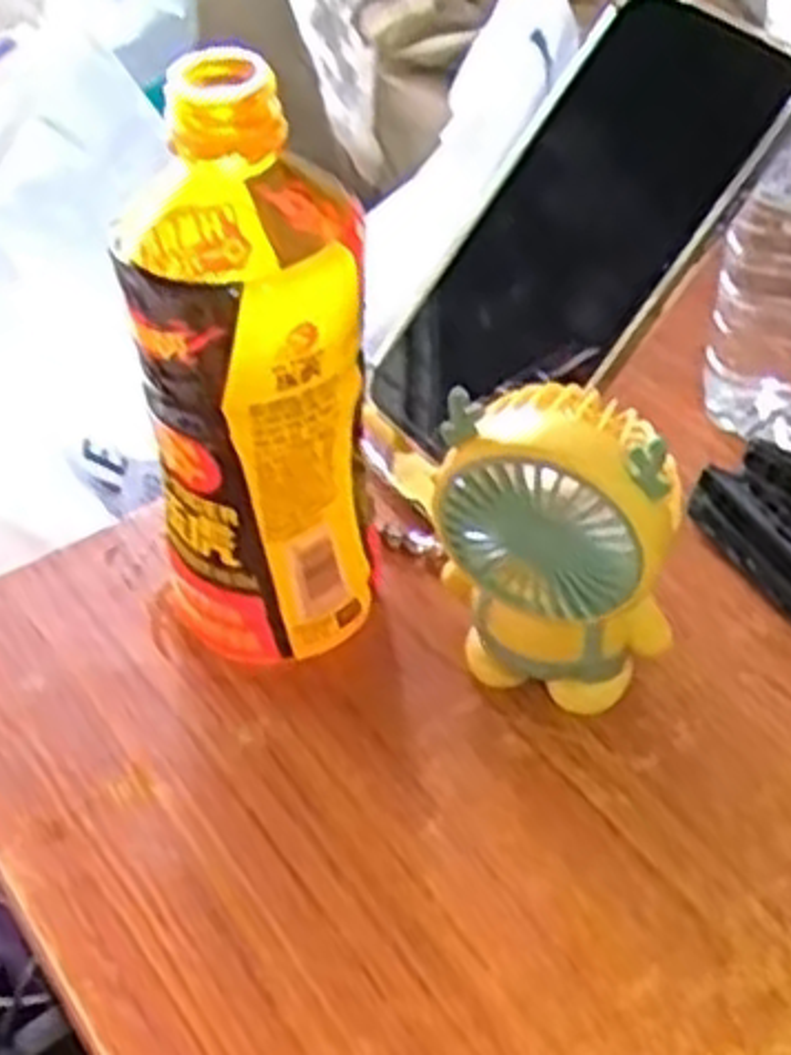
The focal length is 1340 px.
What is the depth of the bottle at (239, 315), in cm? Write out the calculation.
Opposite edges: (228, 45), (251, 661)
Physical size ≈ 18.6 cm
Size in the image = √((251 - 228)² + (661 - 45)²) = 616 px
Distance = focal length · physical size / size in the image = 1340 · 18.6 / 616 = 40.5 cm
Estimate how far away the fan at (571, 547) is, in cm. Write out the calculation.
Opposite edges: (571, 383), (573, 714)
Physical size ≈ 9.9 cm
Size in the image = √((573 - 571)² + (714 - 383)²) = 331 px
Distance = focal length · physical size / size in the image = 1340 · 9.9 / 331 = 40.1 cm
